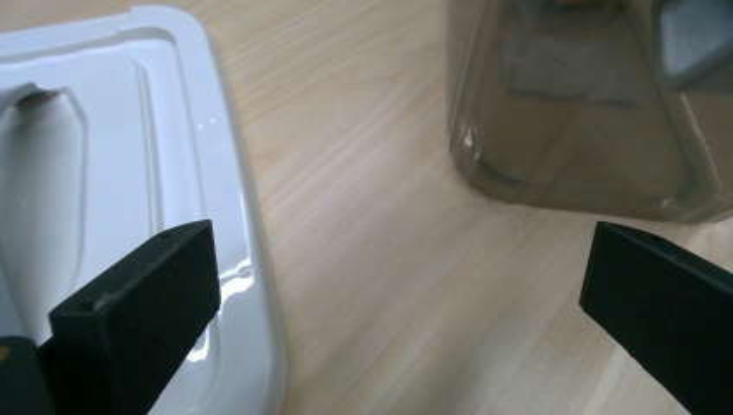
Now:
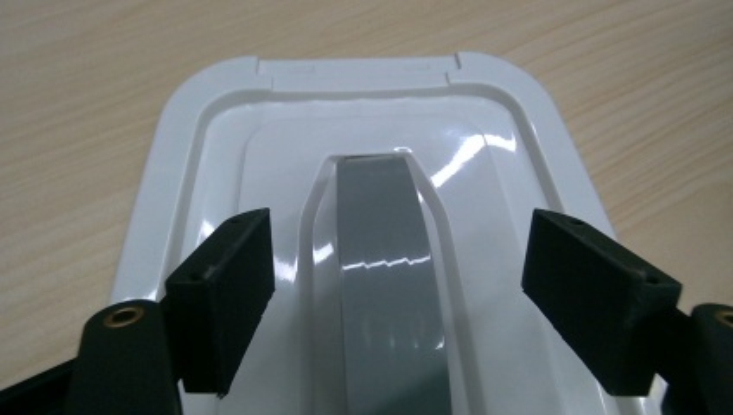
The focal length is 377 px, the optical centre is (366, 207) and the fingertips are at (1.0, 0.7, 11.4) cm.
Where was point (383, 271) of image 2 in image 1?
out of view
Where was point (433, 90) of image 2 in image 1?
[106, 39]
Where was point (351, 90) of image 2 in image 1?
[27, 51]
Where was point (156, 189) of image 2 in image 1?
out of view
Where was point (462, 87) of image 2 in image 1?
[130, 32]
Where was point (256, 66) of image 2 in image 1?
out of view
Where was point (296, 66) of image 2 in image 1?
out of view
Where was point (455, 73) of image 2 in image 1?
[124, 22]
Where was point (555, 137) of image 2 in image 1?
[201, 64]
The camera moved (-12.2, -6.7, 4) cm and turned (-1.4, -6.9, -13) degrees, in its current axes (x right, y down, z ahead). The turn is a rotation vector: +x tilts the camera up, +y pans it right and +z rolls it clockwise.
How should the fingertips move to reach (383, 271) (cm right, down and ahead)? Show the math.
In image 1: out of view, so can't triangulate
Depth ≈ 10.2 cm
Right of the camera = (x - centre x) · depth / focal length = (383 - 366) · 10.2 / 377 = 0.5 cm
Down from the camera = (y - centre y) · depth / focal length = (271 - 207) · 10.2 / 377 = 1.7 cm
Offset = (right, down, depth) - fingertips = (0.5, 1.7, 10.2) - (1.0, 0.7, 11.4) = (-0.5, 1.0, -1.2) cm
Between the fingers? yes
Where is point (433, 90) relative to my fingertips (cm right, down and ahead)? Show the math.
In image 1: (106, 39)
Lens distortion: small
With the camera's turn undone = (106, 39) rotated by (1.4, 6.9, 13) degrees = (207, -7)
Disparity in x = 207 - 433 = -226 px
Pixels from centre = 207 - 366 = -159 px
Depth = (focal length · move right - pixels from centre · move ahead) / disparity = (377 · (-12.2) - (-159) · 4) / (-226) = (-4599.4 - (-636)) / (-226) = -3963.4 / (-226) = 17.5 cm
Right of the camera = (x - centre x) · depth / focal length = (433 - 366) · 17.5 / 377 = 3.1 cm
Down from the camera = (y - centre y) · depth / focal length = (90 - 207) · 17.5 / 377 = -5.4 cm
Offset = (right, down, depth) - fingertips = (3.1, -5.4, 17.5) - (1.0, 0.7, 11.4) = (2.1, -6.1, 6.1) cm
Between the fingers? no
